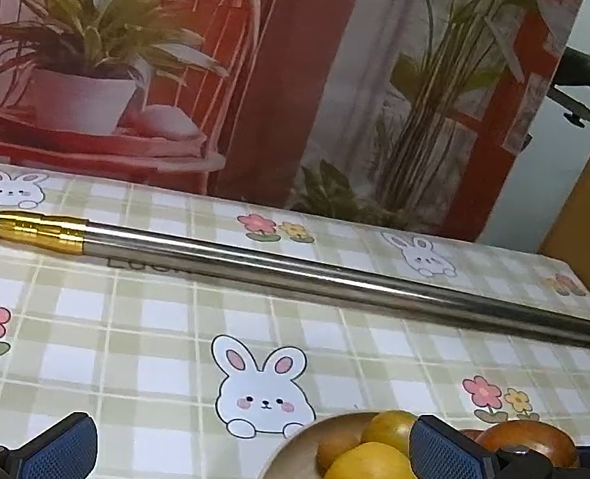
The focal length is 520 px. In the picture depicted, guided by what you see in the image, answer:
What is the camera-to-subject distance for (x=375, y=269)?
549 millimetres

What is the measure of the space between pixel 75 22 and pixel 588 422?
0.74 m

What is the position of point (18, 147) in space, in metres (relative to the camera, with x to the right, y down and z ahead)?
(-0.380, -0.138, 0.647)

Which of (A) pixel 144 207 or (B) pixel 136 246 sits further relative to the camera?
(A) pixel 144 207

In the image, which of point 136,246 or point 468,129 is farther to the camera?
point 468,129

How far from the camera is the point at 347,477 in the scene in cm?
25.7

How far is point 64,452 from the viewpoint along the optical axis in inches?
4.29

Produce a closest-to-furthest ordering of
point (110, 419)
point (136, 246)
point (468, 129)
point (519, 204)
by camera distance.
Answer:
1. point (110, 419)
2. point (136, 246)
3. point (468, 129)
4. point (519, 204)

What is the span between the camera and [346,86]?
73.5cm

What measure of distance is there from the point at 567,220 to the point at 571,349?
30.0cm

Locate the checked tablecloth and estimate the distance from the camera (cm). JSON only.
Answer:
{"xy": [94, 342], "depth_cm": 34.1}

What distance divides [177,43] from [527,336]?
55.3 centimetres

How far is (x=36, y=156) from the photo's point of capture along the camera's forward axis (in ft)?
2.17

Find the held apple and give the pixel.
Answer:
[527, 438]

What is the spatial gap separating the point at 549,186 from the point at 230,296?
1.15 m

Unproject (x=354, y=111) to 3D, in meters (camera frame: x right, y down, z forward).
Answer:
(0.089, -0.192, 0.760)

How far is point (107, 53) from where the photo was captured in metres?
0.61

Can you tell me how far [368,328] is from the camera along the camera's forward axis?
0.46m

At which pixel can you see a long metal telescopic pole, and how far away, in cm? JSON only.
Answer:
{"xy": [261, 262], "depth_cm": 44.6}

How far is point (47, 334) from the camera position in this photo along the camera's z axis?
1.090 feet
